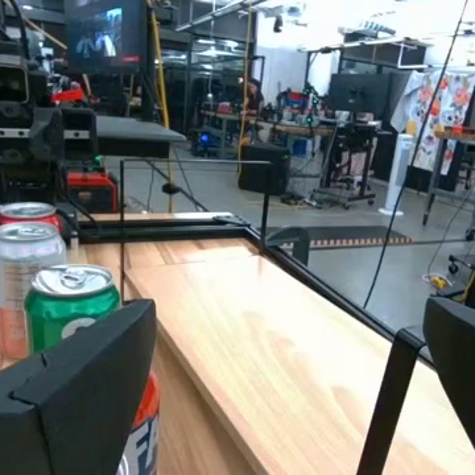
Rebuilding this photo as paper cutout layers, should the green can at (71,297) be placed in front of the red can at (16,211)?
yes
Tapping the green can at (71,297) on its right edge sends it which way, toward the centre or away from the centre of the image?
away from the centre
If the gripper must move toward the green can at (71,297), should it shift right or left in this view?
left
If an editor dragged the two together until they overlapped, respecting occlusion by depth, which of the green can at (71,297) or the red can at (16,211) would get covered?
the red can
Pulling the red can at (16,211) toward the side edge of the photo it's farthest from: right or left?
right
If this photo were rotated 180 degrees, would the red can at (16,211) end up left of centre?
no
